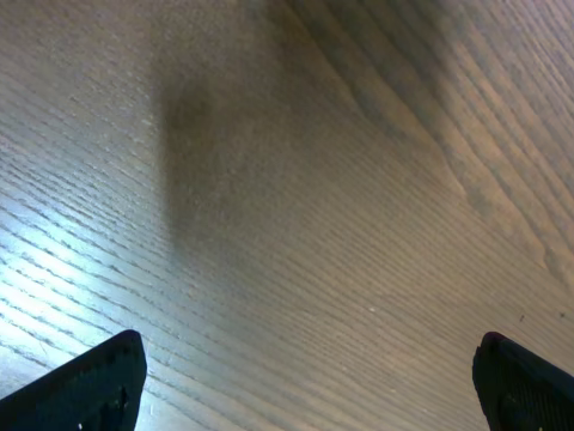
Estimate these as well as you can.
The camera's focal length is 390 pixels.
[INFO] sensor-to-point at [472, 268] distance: 9.3 inches
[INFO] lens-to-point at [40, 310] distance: 6.8 inches
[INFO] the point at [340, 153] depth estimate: 7.8 inches
